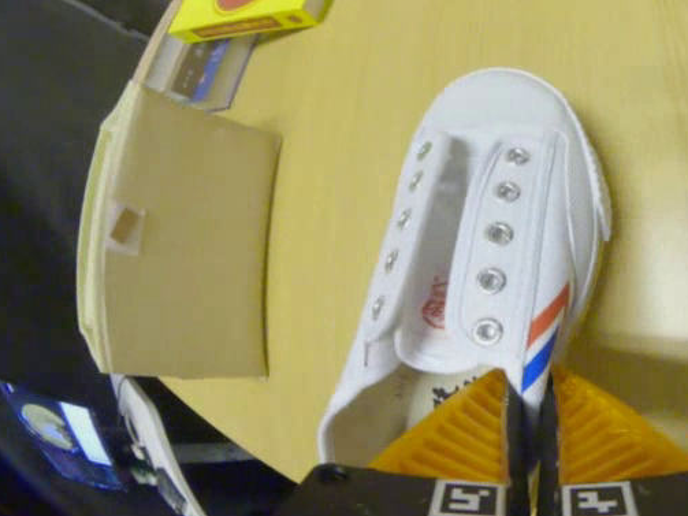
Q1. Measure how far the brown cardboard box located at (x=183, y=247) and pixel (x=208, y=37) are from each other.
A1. 13.5 in

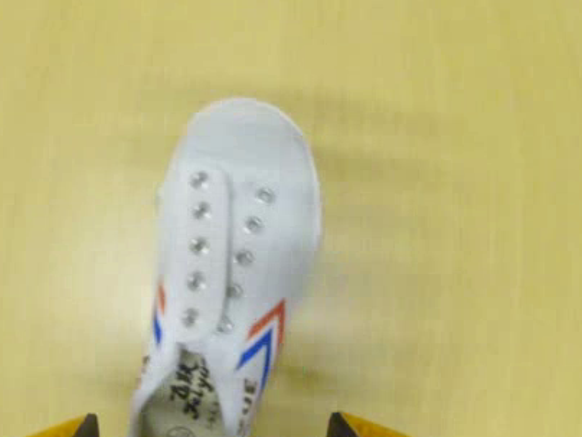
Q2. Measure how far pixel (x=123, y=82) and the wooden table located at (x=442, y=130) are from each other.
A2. 8.4 in

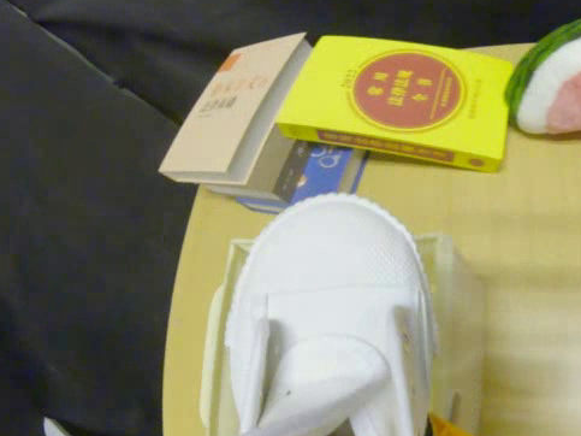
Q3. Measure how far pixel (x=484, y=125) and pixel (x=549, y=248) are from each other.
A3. 6.7 in

